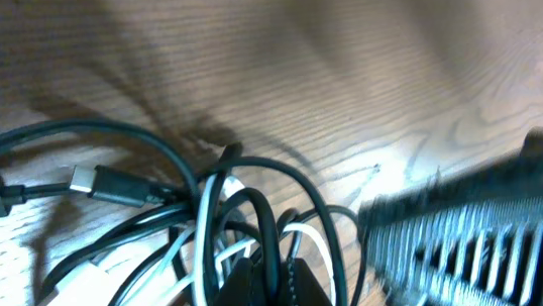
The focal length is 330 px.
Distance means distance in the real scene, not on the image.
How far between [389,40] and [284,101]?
0.404 ft

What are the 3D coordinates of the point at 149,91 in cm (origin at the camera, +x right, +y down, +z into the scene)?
(-5.7, -2.9, 15.5)

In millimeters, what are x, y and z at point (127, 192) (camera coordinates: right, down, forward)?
(-60, 17, 137)

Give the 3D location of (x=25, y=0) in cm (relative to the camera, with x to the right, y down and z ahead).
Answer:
(-9.1, -5.7, 12.2)

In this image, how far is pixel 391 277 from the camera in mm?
107

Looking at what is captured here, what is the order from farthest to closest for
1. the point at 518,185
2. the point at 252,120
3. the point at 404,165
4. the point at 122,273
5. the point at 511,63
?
the point at 511,63, the point at 404,165, the point at 252,120, the point at 122,273, the point at 518,185

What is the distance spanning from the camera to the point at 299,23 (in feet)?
0.679

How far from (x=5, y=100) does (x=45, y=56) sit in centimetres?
2.2

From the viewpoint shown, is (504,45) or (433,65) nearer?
(433,65)

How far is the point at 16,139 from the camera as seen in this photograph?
0.410 ft

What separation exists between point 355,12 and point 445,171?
0.778 ft

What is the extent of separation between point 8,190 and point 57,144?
2.4 centimetres

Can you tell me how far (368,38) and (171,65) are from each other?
0.162m

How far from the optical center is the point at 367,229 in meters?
0.108

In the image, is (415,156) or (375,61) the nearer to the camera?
(375,61)

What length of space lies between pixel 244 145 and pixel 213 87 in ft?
0.128

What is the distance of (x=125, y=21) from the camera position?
5.69 inches

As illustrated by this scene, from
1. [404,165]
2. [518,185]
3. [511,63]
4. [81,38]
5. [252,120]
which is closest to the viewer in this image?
[518,185]

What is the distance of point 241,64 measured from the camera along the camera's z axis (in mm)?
185

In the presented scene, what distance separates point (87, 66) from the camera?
0.452 feet

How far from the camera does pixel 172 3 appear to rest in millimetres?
156

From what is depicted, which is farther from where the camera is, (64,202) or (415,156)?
(415,156)

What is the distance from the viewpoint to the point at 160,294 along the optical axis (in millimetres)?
161
